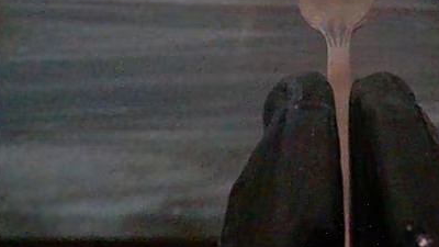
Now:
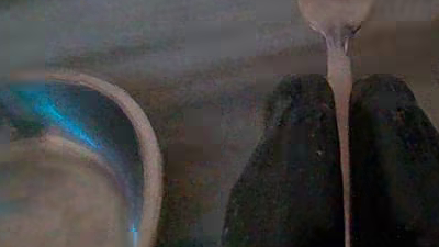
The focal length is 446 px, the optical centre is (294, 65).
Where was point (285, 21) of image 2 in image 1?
out of view
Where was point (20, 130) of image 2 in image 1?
out of view
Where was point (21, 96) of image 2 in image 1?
out of view
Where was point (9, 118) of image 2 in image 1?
out of view
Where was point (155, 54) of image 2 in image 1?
out of view
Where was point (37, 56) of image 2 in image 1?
out of view
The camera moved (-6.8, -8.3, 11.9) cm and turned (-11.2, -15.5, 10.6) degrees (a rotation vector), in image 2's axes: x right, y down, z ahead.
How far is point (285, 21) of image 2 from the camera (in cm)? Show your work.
In image 1: out of view, so can't triangulate
Estimated depth: about 23.2 cm
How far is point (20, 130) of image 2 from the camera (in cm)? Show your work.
In image 1: out of view, so can't triangulate
Estimated depth: about 17.5 cm
